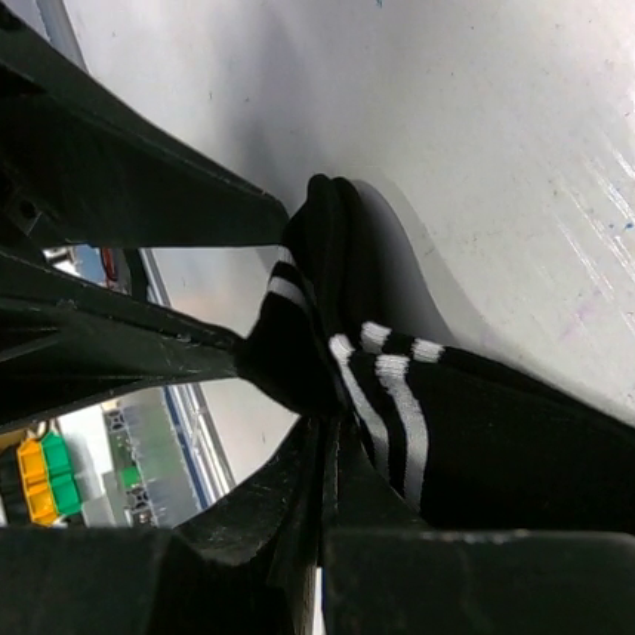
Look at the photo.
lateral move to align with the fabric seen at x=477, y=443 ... right: 3 cm
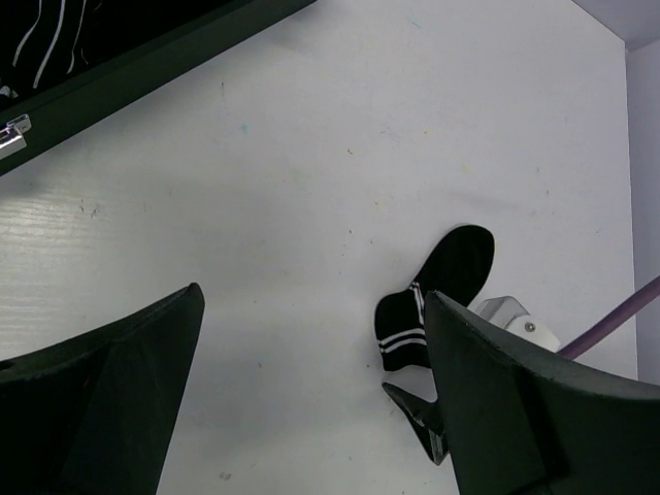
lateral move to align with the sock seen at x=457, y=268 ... right: 15 cm
